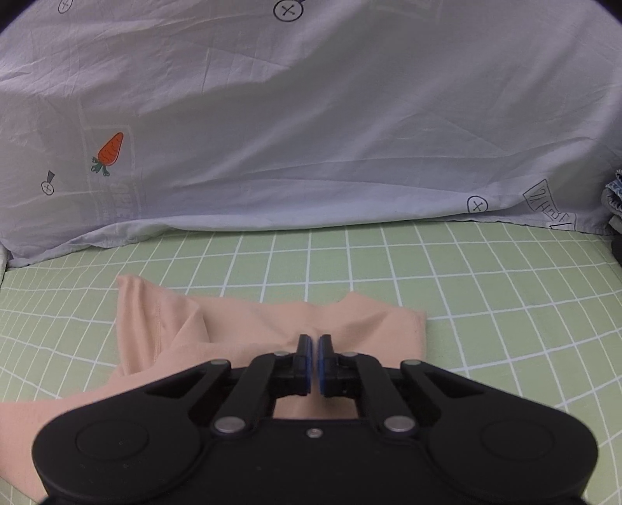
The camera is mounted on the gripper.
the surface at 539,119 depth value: 0.225 m.
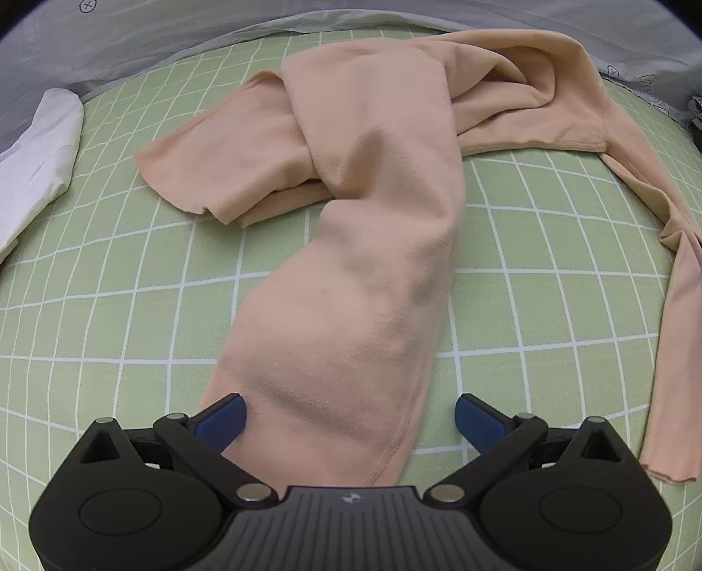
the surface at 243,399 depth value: 0.137 m.
